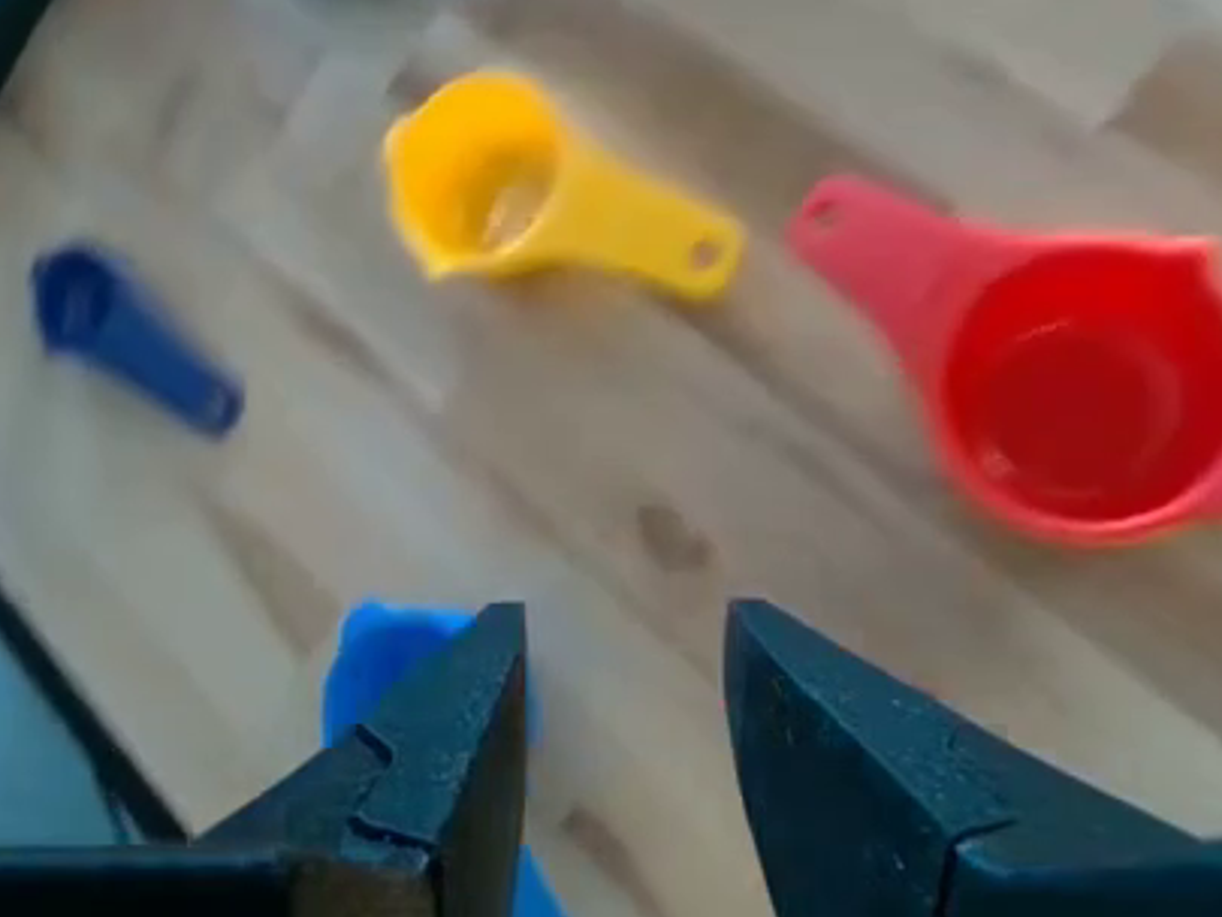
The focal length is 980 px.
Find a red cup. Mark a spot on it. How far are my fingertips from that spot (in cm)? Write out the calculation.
Where the fingertips would meet: pixel (639, 639), depth ≈ 10.9 cm
Red cup: pixel (1093, 396), depth ≈ 30.6 cm
Ahead = object depth - fingertip depth = 30.6 - 10.9 = 19.7 cm
Right of the fingertips ≈ 16.2 cm
Down from the fingertips ≈ -4.2 cm
Total distance = sqrt(ahead^2 + right^2 + down^2) = sqrt(19.7^2 + 16.2^2 + (-4.2)^2) = 25.8 cm
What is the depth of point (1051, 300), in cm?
29.4
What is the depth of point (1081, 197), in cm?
31.6
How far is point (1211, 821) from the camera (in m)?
0.292
